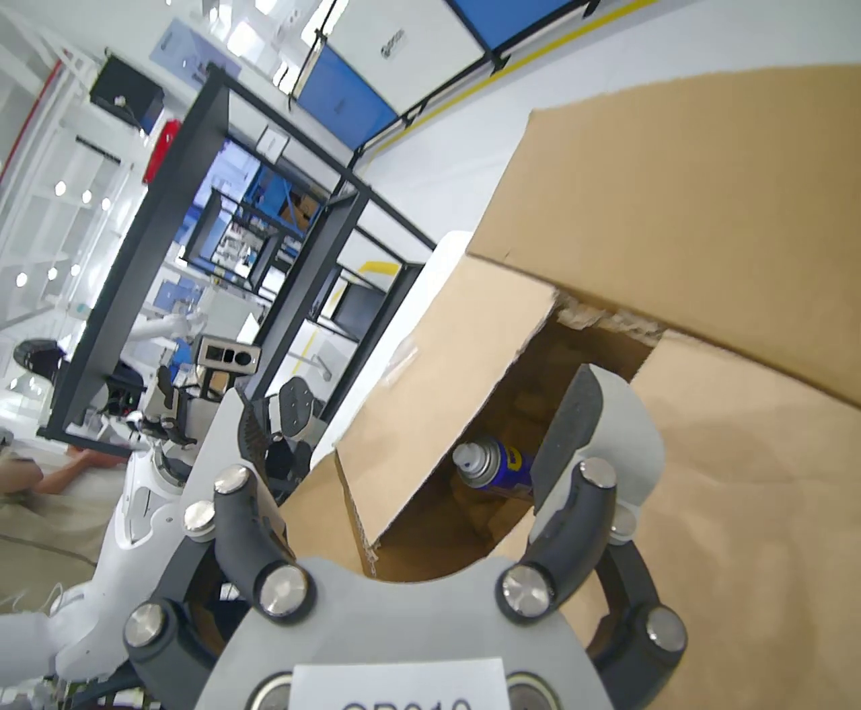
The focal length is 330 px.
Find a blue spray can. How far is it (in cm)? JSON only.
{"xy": [488, 464], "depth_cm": 25.3}
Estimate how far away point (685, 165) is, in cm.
14.9
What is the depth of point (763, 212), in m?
0.119
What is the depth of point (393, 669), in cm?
5.3
